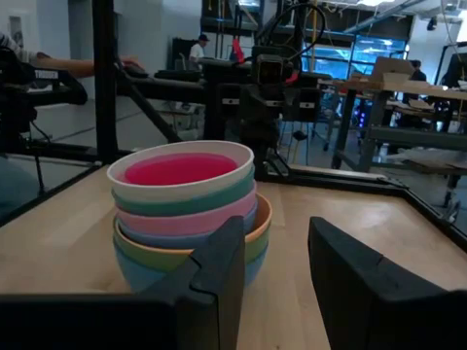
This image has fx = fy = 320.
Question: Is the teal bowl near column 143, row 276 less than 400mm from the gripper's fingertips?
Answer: yes

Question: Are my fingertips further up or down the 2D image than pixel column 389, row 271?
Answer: up

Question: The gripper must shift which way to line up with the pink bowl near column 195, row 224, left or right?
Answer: left

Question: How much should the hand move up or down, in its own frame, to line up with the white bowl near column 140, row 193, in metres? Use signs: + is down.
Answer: 0.052

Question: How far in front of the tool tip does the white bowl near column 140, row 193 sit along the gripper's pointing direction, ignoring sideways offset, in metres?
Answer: 0.150

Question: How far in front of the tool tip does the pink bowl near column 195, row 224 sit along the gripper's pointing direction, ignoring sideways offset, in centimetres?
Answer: 15.1

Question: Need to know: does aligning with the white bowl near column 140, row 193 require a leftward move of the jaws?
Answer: yes

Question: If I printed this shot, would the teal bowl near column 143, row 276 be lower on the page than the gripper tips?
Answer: yes

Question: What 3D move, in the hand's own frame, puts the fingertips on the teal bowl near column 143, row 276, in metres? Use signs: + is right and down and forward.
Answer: -0.102, 0.133, 0.144

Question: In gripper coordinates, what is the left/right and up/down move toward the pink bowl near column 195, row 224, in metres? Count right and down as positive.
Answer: -0.052, 0.081

